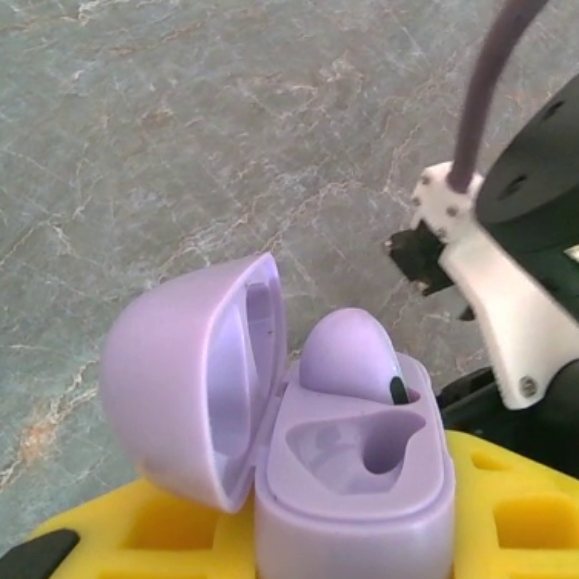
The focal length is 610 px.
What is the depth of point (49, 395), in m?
0.224
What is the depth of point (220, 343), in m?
0.063
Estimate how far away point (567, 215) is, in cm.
9.3
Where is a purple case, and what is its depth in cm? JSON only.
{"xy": [189, 415], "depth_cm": 5.3}
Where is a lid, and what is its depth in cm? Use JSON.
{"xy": [195, 350], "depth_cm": 5.5}
